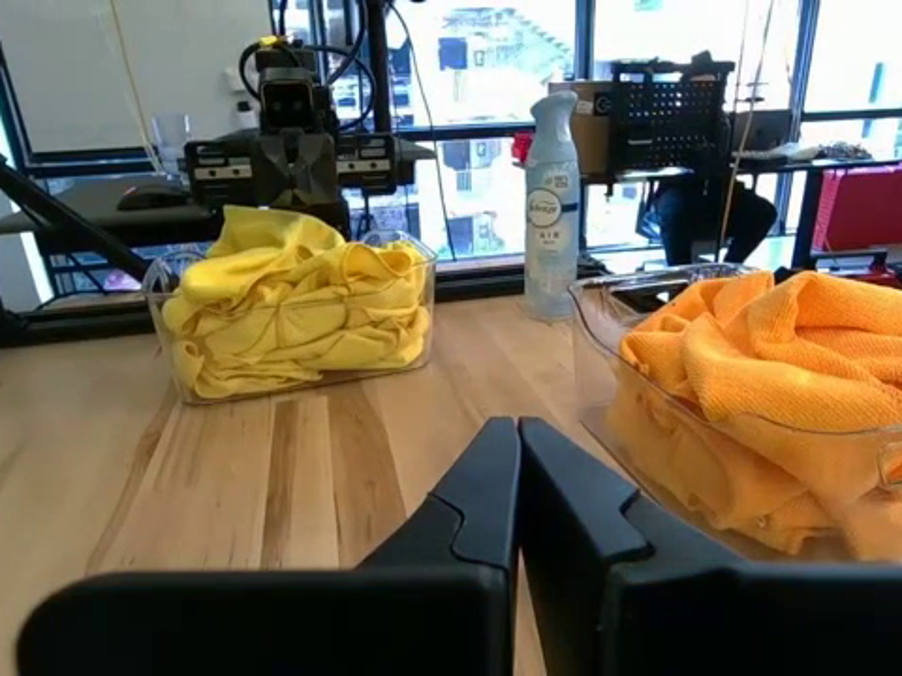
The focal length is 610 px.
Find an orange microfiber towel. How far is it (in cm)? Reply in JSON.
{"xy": [805, 359], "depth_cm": 32.2}
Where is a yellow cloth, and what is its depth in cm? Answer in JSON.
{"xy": [299, 301], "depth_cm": 50.6}
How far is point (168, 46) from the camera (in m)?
2.647
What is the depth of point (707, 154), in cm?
267.2
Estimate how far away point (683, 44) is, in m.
3.314
